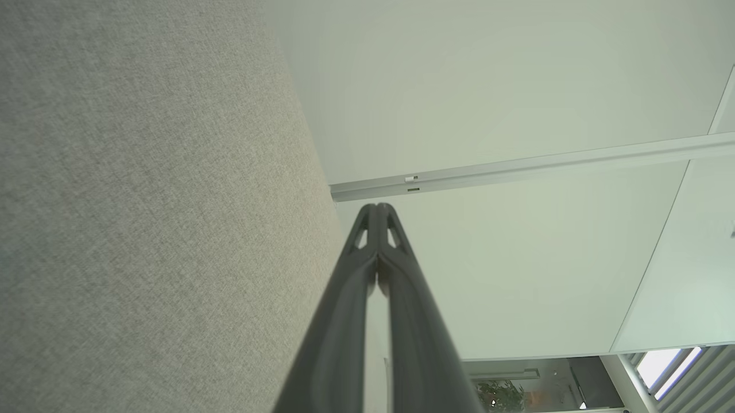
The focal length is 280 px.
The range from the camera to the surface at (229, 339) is 18.5 centimetres.
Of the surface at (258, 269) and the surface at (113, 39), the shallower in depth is the surface at (113, 39).
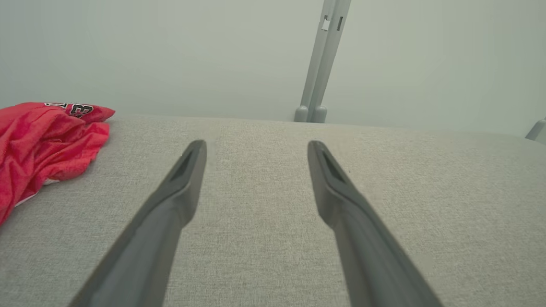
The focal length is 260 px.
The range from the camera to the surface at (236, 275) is 20.5 centimetres.
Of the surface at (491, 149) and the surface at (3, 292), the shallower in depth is the surface at (3, 292).
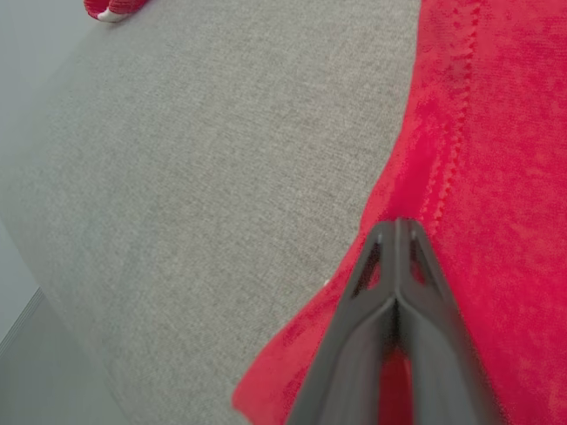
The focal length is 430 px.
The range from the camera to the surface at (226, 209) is 18.4 centimetres.
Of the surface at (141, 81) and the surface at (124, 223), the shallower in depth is the surface at (124, 223).
